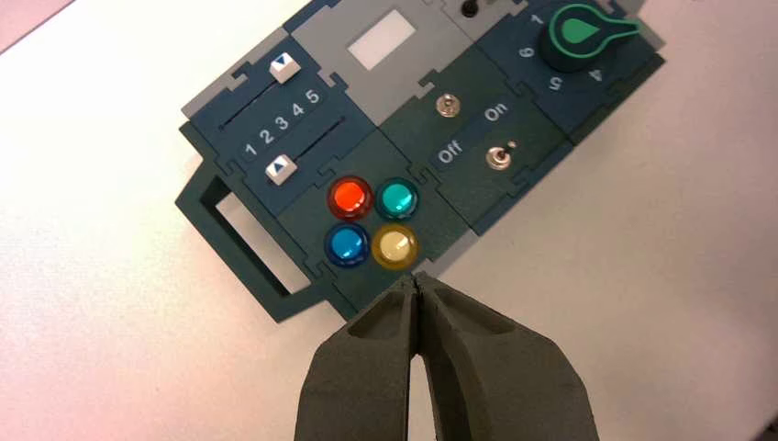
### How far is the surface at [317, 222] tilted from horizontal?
1°.

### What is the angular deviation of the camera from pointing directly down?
6°.

